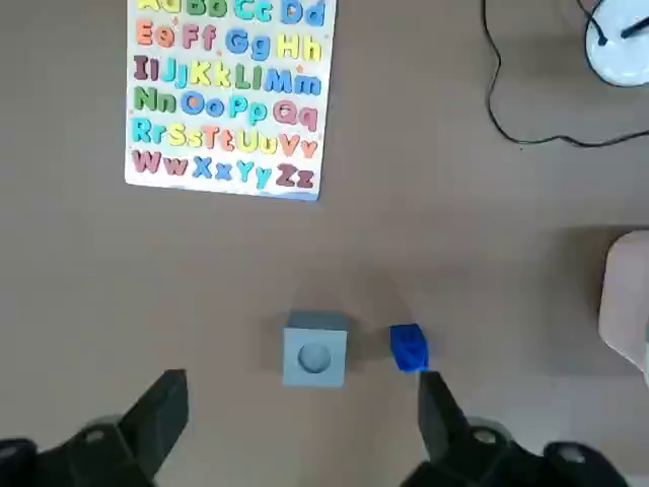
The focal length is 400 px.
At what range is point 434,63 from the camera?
57.7cm

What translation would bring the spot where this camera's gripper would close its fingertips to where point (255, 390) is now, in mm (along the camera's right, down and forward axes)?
(-114, 191, 516)

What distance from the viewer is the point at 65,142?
0.602 metres

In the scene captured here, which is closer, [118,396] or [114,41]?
[114,41]

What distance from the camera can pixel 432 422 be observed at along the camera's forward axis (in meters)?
0.120

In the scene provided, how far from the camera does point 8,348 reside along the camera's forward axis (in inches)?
26.09

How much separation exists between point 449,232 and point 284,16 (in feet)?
1.334

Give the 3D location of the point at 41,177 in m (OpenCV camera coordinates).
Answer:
(-0.447, -0.113, 0.611)

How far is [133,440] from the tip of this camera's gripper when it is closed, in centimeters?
6.7

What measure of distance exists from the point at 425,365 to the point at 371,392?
5.41 inches

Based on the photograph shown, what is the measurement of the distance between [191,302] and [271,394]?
20.7cm

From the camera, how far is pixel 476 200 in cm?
61.1

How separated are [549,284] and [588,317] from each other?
0.295 ft

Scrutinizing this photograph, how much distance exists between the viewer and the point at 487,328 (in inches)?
25.48

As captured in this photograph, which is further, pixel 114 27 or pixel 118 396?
pixel 118 396

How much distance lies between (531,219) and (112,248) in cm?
67.0

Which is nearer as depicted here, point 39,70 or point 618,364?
point 39,70

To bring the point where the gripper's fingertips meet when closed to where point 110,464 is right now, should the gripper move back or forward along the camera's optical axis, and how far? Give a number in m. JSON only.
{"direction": "back", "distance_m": 0.073}

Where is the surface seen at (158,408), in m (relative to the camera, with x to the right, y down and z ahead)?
(-0.050, 0.047, 0.116)

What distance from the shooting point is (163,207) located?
0.618 metres

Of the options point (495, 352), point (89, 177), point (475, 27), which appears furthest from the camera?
point (495, 352)

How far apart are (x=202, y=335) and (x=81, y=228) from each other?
25.7 cm

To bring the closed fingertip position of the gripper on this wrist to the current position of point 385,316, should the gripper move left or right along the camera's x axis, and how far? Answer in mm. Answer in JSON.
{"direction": "right", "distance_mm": 106}

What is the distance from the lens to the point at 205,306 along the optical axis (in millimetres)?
647

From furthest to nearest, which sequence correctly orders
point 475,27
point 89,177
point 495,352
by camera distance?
1. point 495,352
2. point 89,177
3. point 475,27

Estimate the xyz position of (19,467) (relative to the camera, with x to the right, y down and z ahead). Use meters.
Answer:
(-0.070, 0.050, 0.089)

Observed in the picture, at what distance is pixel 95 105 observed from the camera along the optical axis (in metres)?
0.592
